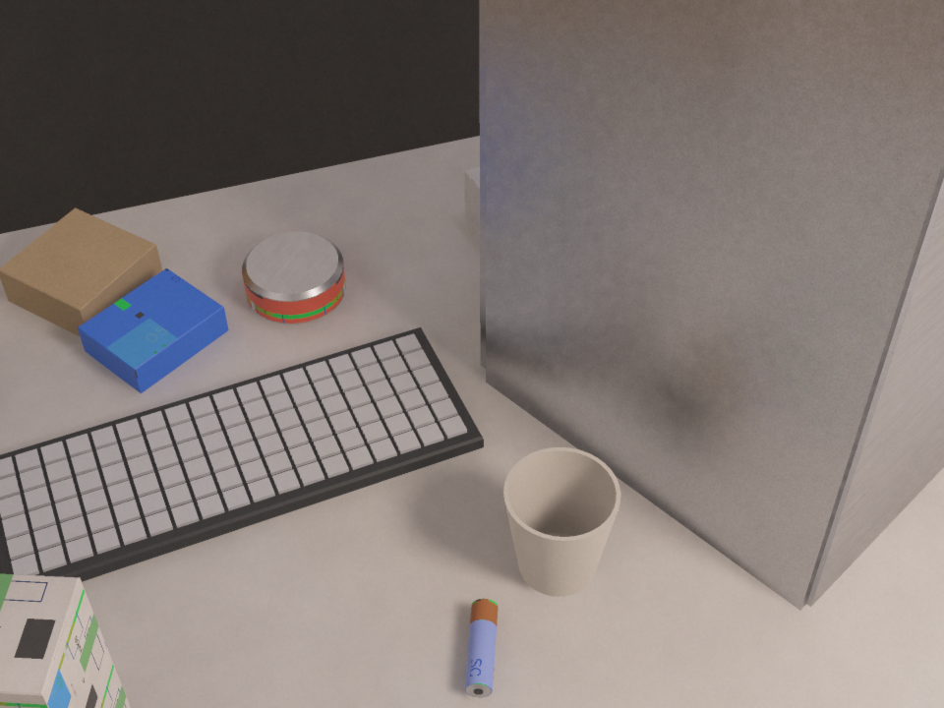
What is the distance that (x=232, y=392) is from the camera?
3.391 feet

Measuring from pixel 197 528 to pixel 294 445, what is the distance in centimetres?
9.8

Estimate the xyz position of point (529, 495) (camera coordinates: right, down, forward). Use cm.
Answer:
(4.0, 9.8, 92.3)

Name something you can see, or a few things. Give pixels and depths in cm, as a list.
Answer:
- can (294, 277): 109.7 cm
- keyboard (228, 458): 98.8 cm

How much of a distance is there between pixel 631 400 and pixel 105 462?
39.1cm

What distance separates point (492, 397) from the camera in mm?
1051

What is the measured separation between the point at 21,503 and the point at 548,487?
38.1 centimetres

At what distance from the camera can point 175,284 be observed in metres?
1.101

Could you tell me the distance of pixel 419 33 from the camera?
159.7 cm

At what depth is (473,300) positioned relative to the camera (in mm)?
1127

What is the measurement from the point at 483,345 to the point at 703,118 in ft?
1.193

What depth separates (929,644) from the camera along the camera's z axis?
89.6 centimetres

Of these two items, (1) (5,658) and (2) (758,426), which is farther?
(2) (758,426)

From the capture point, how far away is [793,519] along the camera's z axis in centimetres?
86.6

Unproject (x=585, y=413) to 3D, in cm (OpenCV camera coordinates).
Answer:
(8.4, 4.4, 98.0)

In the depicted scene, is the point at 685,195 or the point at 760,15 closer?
the point at 760,15

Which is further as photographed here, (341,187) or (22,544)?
(341,187)

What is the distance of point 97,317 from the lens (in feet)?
3.527
